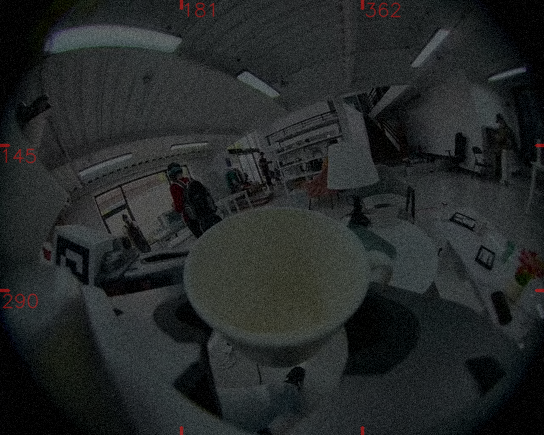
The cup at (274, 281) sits 0.10 meters from the camera.
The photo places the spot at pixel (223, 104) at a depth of 2.24 meters.
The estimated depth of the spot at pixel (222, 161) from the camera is 4.77 meters.
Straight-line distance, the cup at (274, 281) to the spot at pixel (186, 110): 3.40 meters.
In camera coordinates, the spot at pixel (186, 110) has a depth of 1.86 meters.
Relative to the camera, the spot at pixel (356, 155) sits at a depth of 0.39 meters.
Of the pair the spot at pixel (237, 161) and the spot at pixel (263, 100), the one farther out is the spot at pixel (237, 161).
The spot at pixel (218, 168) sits 4.71 meters from the camera.
